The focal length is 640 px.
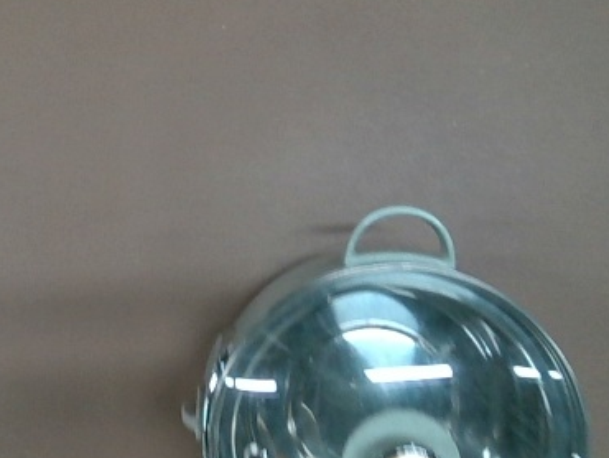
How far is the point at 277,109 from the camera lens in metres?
0.54

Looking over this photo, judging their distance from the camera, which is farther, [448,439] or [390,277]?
[390,277]

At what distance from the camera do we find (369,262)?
0.42 m

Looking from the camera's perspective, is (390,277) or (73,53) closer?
(390,277)

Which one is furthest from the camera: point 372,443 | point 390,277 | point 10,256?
point 10,256

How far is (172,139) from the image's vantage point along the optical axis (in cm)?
53.8

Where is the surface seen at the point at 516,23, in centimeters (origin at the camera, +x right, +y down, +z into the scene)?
(17.1, -16.7, 55.1)

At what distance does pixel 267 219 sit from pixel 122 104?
0.522ft

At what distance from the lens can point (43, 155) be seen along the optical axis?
534 mm

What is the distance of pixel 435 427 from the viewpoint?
0.39 meters

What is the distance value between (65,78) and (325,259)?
0.27m

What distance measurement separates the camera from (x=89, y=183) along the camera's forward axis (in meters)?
0.54

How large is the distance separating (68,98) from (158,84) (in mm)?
80

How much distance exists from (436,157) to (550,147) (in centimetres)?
9.2

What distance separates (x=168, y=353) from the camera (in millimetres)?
538

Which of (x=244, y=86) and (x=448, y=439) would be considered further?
(x=244, y=86)

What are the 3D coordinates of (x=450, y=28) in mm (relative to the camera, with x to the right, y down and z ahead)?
(118, -164, 549)

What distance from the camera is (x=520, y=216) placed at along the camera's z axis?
55.1cm

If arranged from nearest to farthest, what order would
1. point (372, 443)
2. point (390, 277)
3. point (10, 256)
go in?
point (372, 443) < point (390, 277) < point (10, 256)

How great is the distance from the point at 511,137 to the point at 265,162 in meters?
0.20

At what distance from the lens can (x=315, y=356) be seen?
0.51 metres

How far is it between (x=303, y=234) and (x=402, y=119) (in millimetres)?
126

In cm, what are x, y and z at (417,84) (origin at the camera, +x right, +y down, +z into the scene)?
(9.1, -11.9, 54.7)
